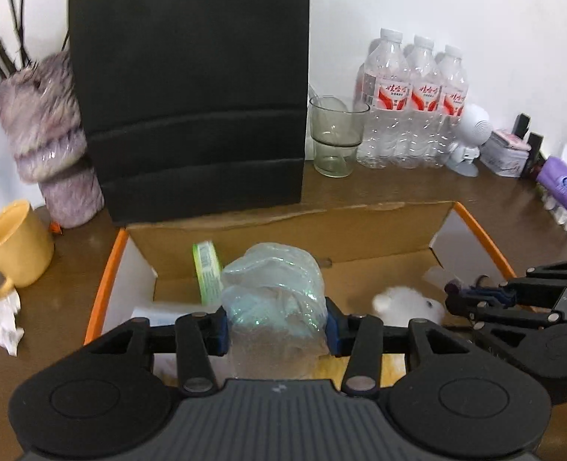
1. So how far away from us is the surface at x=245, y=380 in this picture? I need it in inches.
2.4 in
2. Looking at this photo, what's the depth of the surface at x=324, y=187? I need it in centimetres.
39.7 cm
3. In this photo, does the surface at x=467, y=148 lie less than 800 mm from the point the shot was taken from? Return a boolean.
true
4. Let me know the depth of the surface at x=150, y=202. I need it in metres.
0.318 m
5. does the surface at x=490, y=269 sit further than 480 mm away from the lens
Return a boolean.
false
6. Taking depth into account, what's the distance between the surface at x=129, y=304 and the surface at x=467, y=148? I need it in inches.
22.4 in
